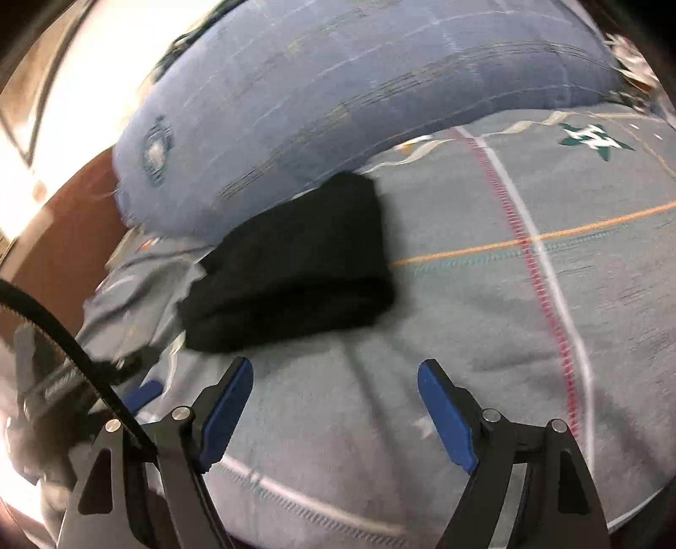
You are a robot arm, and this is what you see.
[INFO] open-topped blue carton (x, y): not in the image
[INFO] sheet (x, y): (465, 296)
